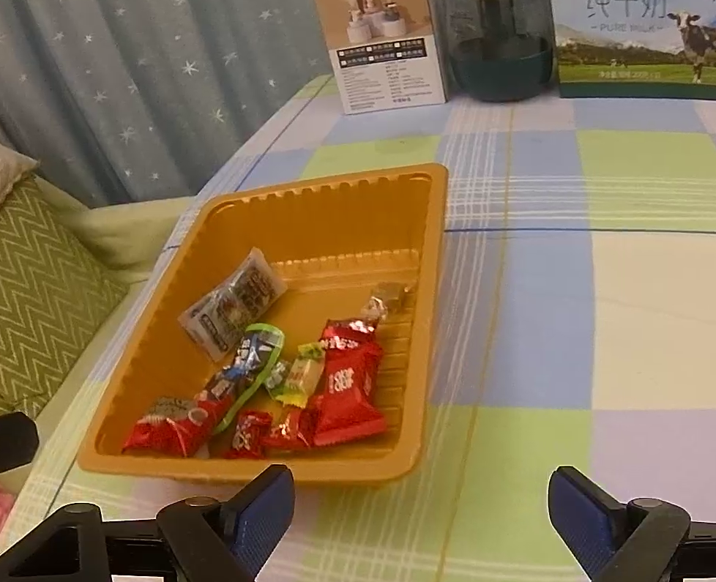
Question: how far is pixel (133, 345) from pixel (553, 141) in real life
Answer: 44.1 centimetres

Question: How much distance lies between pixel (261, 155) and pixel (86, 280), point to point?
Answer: 63.9 centimetres

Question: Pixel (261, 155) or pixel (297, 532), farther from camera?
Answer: Pixel (261, 155)

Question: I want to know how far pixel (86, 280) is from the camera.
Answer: 109.1 centimetres

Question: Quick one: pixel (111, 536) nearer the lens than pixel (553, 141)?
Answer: Yep

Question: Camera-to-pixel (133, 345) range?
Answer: 36.1 centimetres

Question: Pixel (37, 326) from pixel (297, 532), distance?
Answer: 93.8 centimetres

